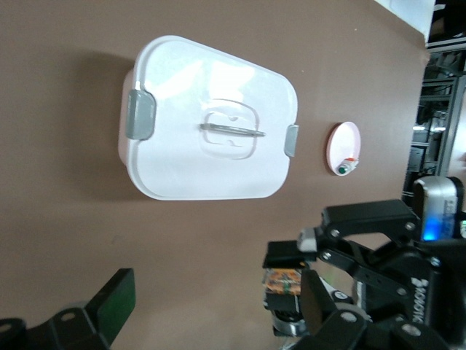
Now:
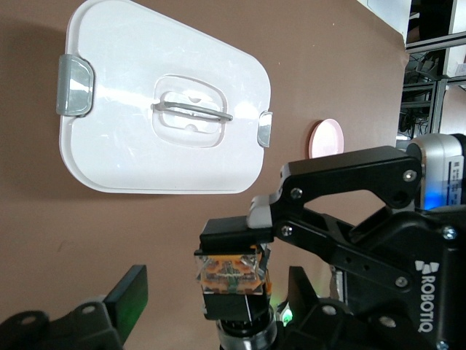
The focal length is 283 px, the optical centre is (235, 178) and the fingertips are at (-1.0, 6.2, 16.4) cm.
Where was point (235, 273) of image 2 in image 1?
[288, 280]
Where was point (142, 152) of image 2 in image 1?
[190, 166]
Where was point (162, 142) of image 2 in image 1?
[206, 156]
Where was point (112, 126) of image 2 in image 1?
[168, 146]
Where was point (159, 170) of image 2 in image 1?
[202, 181]
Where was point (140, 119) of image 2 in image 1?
[189, 138]
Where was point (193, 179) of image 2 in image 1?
[229, 186]
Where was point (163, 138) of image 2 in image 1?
[206, 153]
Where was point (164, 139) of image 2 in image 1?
[207, 154]
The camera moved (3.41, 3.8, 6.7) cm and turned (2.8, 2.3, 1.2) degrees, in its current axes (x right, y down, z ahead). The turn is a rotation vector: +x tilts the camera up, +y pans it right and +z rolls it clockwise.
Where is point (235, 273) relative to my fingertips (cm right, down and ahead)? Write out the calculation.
Match in image 1: (288, 280)
Lens distortion: small
Corrected for the turn = (288, 280) rotated by (-2.8, -2.3, -1.2) degrees = (280, 294)
Disparity in x = 280 - 235 = 45 px
Pixels from centre = 280 - 235 = 45 px
Depth = (focal length * move right - pixels from centre * move ahead) / disparity = (283 * 3.41 - 45 * 6.7) / 45 = (965.03 - 301.5) / 45 = 663.53 / 45 = 14.7 cm
Right of the camera = (x - centre x) * depth / focal length = (235 - 235) * 14.7 / 283 = 0.0 cm
Down from the camera = (y - centre y) * depth / focal length = (273 - 178) * 14.7 / 283 = 4.9 cm
Offset = (right, down, depth) - fingertips = (0.0, 4.9, 14.7) - (-1.0, 6.2, 16.4) = (1.0, -1.3, -1.7) cm
Would closing now pinch that exact spot? maybe
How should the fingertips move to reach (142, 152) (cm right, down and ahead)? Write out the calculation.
Match in image 1: (190, 166)
Lens distortion: small
Corrected for the turn = (190, 166) rotated by (-2.8, -2.3, -1.2) degrees = (178, 181)
Disparity in x = 178 - 142 = 36 px
Pixels from centre = 178 - 235 = -57 px
Depth = (focal length * move right - pixels from centre * move ahead) / disparity = (283 * 3.41 - (-57) * 6.7) / 36 = (965.03 - (-381.9)) / 36 = 1346.93 / 36 = 37.4 cm
Right of the camera = (x - centre x) * depth / focal length = (142 - 235) * 37.4 / 283 = -12.3 cm
Down from the camera = (y - centre y) * depth / focal length = (152 - 178) * 37.4 / 283 = -3.4 cm
Offset = (right, down, depth) - fingertips = (-12.3, -3.4, 37.4) - (-1.0, 6.2, 16.4) = (-11.3, -9.6, 21.0) cm
Would closing now pinch that exact spot? no
